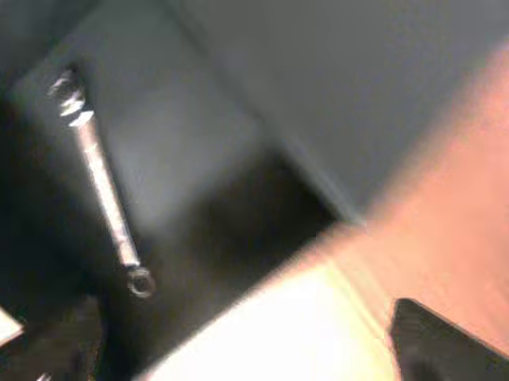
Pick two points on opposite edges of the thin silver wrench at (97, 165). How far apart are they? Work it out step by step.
Actual span ≈ 17.6 cm
Edges: (60, 75), (151, 294)
Apparent span = √((151 − 60)² + (294 − 75)²) = 237 px
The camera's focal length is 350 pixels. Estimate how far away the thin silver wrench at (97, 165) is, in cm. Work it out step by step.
Distance from the camera = focal length × actual span / apparent span = 350 × 17.6 / 237 = 26.0 cm
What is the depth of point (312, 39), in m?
0.182
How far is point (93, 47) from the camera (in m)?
0.232
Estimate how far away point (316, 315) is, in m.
0.296
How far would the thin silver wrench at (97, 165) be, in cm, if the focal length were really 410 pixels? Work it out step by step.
Distance from the camera = focal length × actual span / apparent span = 410 × 17.6 / 237 = 30.4 cm
